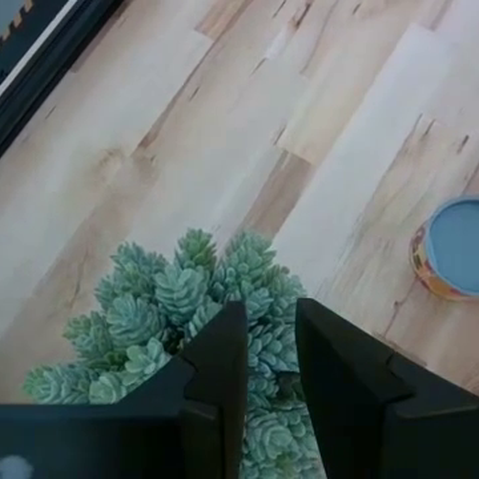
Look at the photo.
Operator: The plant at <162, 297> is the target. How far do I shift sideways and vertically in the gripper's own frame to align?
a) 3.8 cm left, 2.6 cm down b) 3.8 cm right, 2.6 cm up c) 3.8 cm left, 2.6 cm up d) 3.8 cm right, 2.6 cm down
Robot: a) 3.8 cm left, 2.6 cm down
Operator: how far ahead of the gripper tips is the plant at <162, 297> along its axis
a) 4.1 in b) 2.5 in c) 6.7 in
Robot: b) 2.5 in
